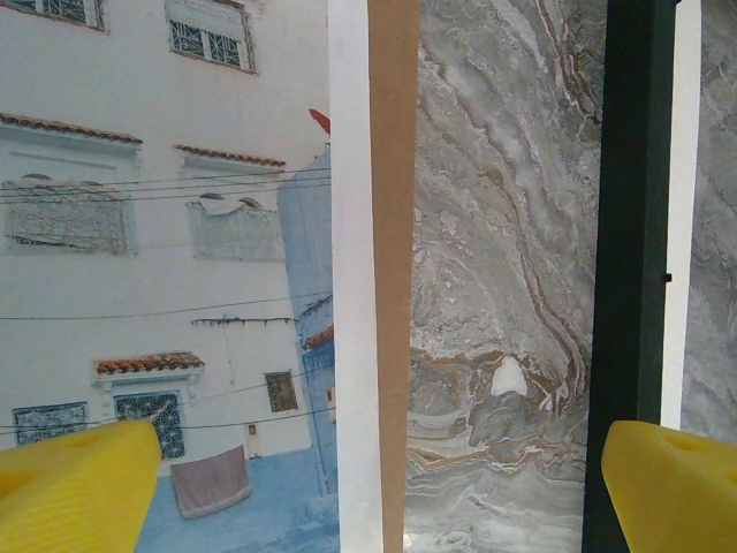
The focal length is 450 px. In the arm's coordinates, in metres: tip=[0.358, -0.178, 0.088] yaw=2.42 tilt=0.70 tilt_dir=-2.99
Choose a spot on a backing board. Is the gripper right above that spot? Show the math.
Backing board: pixel (392, 230)
Going straight down, the gripper lands at: (286, 393)
Offset right in the image ≈ 0.041 m
Offset up in the image ≈ 0.058 m
Image right, in the arm's axes = (cos(yaw), sin(yaw)) = (cos(2.42), sin(2.42)) = (-0.751, 0.661)
Image up, in the arm's axes = (-sin(yaw), cos(yaw)) = (-0.661, -0.751)
Move = offset right * image right + offset up * image up = 0.041 * (-0.751, 0.661) + 0.058 * (-0.661, -0.751) = (-0.069, -0.016) m
Goal = tip + move = (0.358, -0.178) + (-0.069, -0.016) = (0.289, -0.194) m
Distance to move = sqrt((-0.069)^2 + (-0.016)^2) = 0.071 m
Lined up (within 0.02 m)? 0.071 >= 0.02, so no
